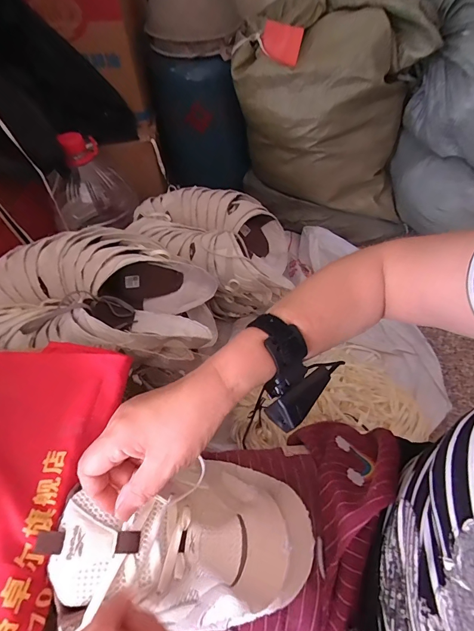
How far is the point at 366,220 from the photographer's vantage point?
1.150 metres

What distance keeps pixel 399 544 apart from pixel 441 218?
0.954 meters

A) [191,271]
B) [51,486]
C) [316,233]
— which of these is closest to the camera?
[51,486]

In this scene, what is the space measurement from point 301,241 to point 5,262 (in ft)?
2.684

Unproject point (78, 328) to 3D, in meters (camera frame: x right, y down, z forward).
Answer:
(-0.231, 0.017, 0.525)

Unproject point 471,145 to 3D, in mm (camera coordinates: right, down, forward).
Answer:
(656, -475, 926)

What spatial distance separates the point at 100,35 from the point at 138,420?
3.143ft

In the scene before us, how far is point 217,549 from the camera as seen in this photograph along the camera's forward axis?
0.978ft

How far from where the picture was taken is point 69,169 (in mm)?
846

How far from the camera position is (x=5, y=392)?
41.2 cm

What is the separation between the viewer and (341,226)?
118.2 cm

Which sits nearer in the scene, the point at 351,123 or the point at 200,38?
the point at 200,38

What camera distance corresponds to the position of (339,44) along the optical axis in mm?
749

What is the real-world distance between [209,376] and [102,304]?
407 mm

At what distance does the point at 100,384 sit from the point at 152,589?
0.203 metres

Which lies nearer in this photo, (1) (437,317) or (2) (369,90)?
(1) (437,317)

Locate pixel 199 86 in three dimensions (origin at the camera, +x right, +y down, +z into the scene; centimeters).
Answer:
(-10.3, -63.5, 93.9)

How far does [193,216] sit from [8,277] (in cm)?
45.2

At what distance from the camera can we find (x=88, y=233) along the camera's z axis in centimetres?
71.4

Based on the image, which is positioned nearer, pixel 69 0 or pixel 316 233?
pixel 69 0

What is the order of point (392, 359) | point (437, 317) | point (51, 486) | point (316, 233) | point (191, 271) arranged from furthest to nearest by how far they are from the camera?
point (316, 233)
point (392, 359)
point (191, 271)
point (51, 486)
point (437, 317)

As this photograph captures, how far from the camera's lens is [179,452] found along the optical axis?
0.897 feet

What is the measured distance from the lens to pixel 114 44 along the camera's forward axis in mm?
831
